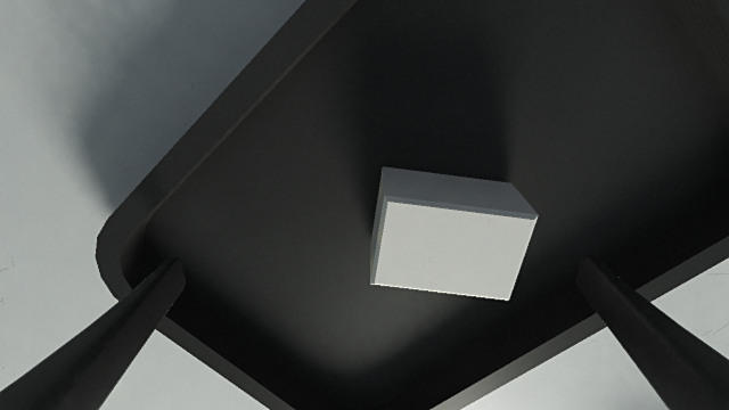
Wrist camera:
Please compute the straight-line distance between the block at (449, 234) and point (689, 171). [cm] Number only. 7.6
Please compute the straight-line distance between the tray at (447, 104) and point (215, 331). [cm] Number only. 10.5
Please compute the straight-line distance between point (416, 7) and point (537, 25). [cm] Number only. 3.1
Please compute the straight-line distance between point (352, 70) and point (127, 154). [cm] Number only. 7.3
Find the distance between point (537, 25) and the camera. [cm] Number only. 10.0
Camera-to-tray at (447, 104) range? [cm] Number only. 10.9
Please tell me whether point (127, 154) or point (548, 13) is farther from the camera. point (127, 154)
